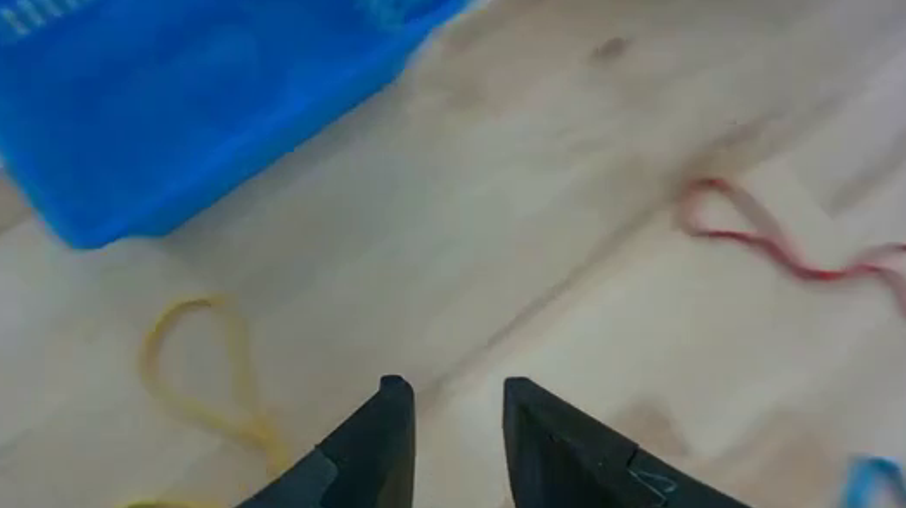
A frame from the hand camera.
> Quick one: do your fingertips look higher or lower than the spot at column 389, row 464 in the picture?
The fingertips are higher in the picture.
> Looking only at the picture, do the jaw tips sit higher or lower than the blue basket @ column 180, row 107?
In the picture, the jaw tips appear lower than the blue basket @ column 180, row 107.
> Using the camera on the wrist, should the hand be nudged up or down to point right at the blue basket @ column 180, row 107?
From the wrist cam's viewpoint, getting the tool on the blue basket @ column 180, row 107 means going up.
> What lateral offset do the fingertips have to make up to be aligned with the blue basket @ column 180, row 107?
The left/right gap between the gripper fingers and the blue basket @ column 180, row 107 measures 10.1 cm left.
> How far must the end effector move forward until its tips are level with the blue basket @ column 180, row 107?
Along where the gripper points, the separation between its tips and the blue basket @ column 180, row 107 is 13.5 cm.
